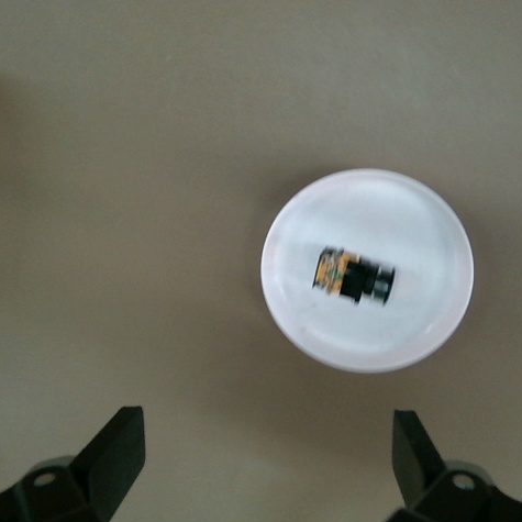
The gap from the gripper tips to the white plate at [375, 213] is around 0.24 m.
